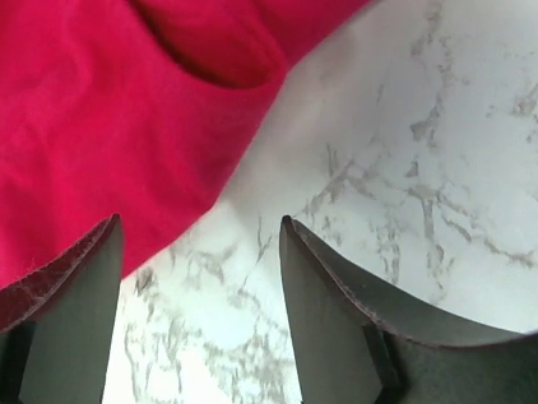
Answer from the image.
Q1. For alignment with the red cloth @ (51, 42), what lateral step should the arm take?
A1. 61 mm left.

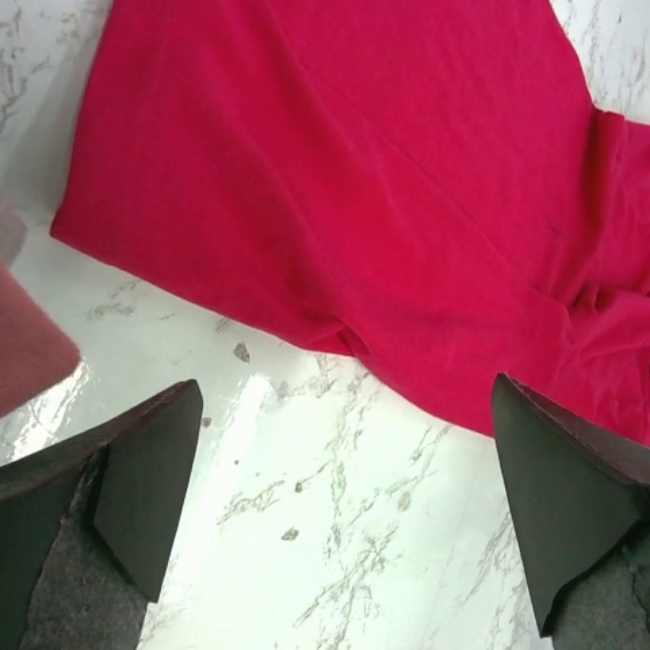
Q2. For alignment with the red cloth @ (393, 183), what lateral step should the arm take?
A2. 26 mm right.

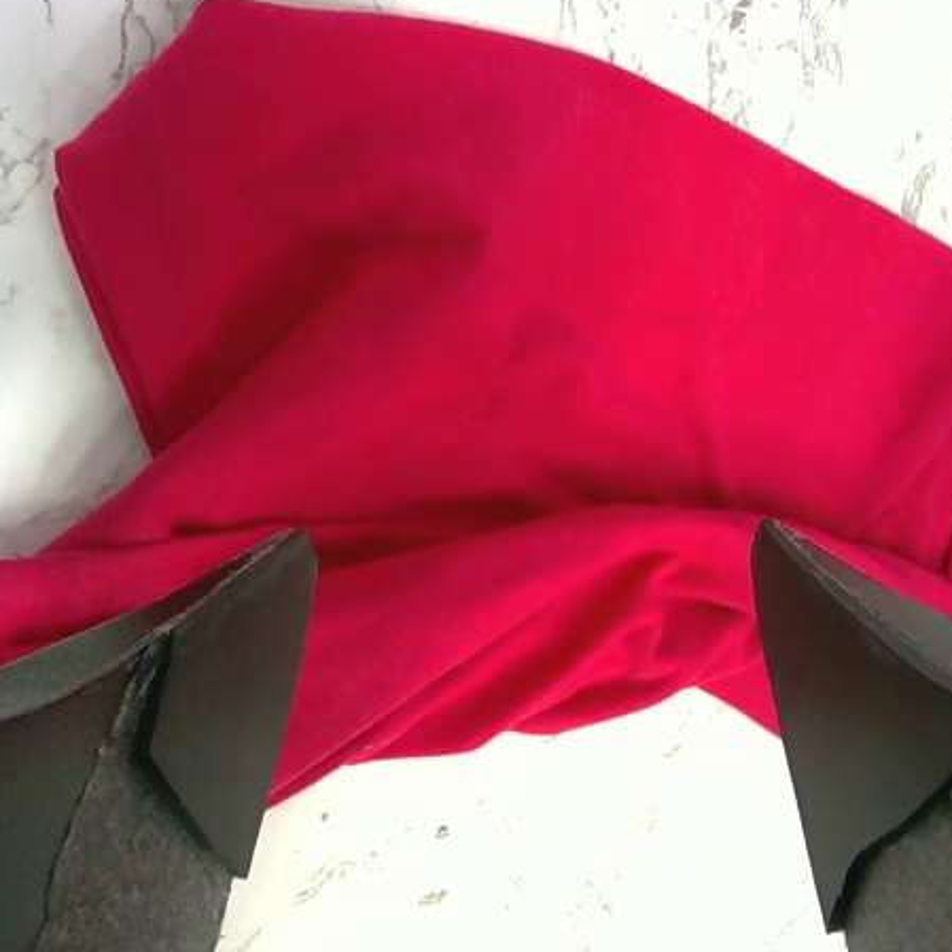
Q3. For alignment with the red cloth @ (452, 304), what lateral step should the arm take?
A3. 20 mm left.

